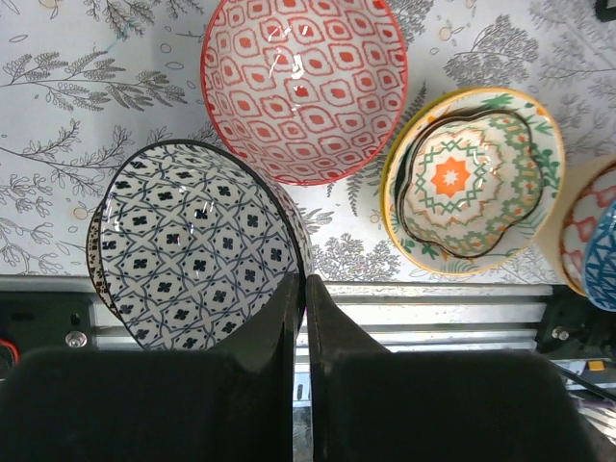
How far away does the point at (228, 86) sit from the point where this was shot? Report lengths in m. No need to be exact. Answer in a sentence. In this image, the depth of the point at (228, 86) is roughly 0.22 m.
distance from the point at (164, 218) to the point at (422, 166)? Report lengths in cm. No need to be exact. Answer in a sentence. Measured in 3D, the distance from the point at (164, 218) to the point at (422, 166) is 17 cm.
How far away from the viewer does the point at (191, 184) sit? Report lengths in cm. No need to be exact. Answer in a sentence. The point at (191, 184) is at a depth of 18 cm.
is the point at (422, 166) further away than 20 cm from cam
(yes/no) Yes.
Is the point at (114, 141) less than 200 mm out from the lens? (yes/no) No.
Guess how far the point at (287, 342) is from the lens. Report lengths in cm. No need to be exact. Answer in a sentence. The point at (287, 342) sits 8 cm from the camera.
